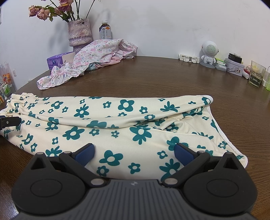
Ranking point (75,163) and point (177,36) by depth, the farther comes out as point (177,36).
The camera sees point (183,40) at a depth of 52.2 cm.
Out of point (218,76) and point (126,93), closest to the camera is point (126,93).
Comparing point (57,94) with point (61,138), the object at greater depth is point (57,94).
